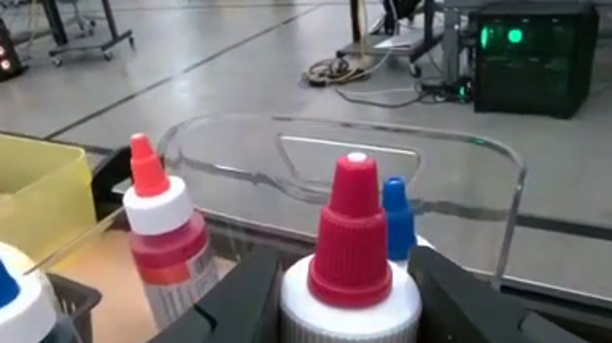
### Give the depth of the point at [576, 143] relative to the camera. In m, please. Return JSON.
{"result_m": 2.11}

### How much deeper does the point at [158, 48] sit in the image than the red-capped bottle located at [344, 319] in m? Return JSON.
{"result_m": 4.33}

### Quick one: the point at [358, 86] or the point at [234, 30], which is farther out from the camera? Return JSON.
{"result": "point at [234, 30]"}

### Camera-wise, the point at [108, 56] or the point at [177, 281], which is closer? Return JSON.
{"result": "point at [177, 281]"}

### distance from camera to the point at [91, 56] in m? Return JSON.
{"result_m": 4.46}

